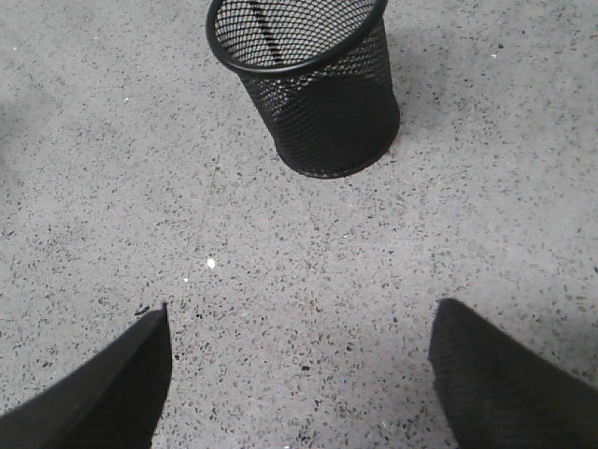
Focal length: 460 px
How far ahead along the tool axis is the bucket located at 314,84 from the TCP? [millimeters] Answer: approx. 118 millimeters
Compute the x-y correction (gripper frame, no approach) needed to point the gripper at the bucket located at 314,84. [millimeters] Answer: right: 7 millimeters, up: 53 millimeters
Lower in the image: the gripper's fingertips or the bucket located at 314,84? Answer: the gripper's fingertips
